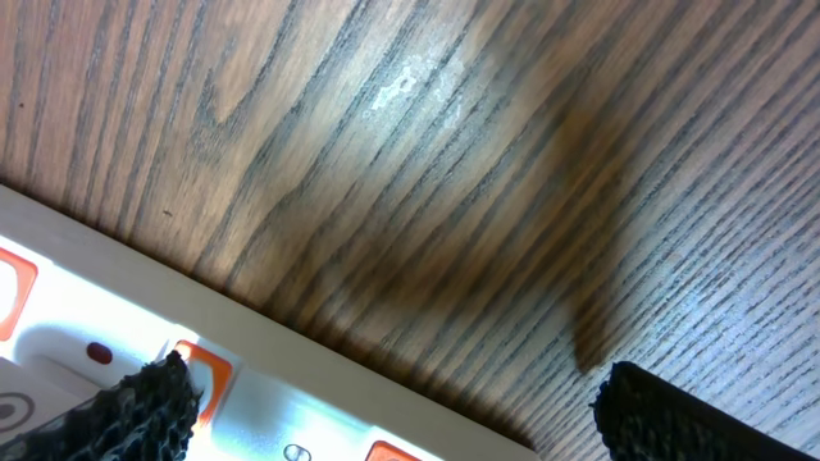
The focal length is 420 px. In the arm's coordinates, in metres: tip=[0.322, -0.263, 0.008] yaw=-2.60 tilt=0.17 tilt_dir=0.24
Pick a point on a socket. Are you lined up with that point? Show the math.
Socket: pixel (295, 383)
Going straight down, the gripper lands at: (416, 335)
Error right in the image ≈ -0.027 m
Error up in the image ≈ -0.005 m
Image right, in the arm's axes = (cos(yaw), sin(yaw)) = (cos(-2.60), sin(-2.60)) = (-0.857, -0.516)
Image up, in the arm's axes = (-sin(yaw), cos(yaw)) = (0.516, -0.857)
Move = error right * image right + error up * image up = -0.027 * (-0.857, -0.516) + (-0.005) * (0.516, -0.857) = (0.021, 0.018) m
Goal = tip + move = (0.322, -0.263) + (0.021, 0.018) = (0.343, -0.245) m
Distance to move = sqrt(0.021^2 + 0.018^2) = 0.028 m
Lined up (within 0.02 m)? 0.028 >= 0.02, so no
